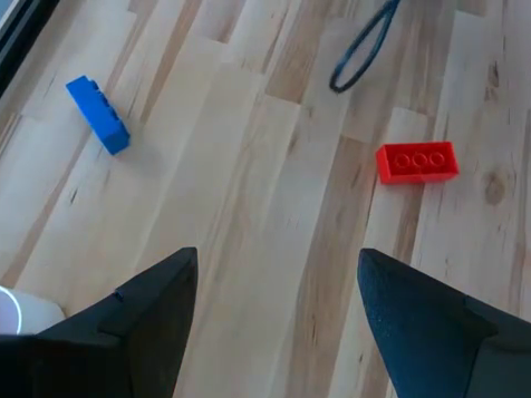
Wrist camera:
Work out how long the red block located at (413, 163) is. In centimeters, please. 6.9 centimeters end to end.
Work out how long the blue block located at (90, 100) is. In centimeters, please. 7.1 centimeters end to end.
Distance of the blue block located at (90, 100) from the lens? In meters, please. The blue block located at (90, 100) sits about 0.309 meters away.
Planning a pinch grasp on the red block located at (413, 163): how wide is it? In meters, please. Around 0.035 meters, I'd say.
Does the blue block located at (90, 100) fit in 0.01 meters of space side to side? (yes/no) no
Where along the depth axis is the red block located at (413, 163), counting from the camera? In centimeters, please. It's roughly 31.7 centimeters from the lens.
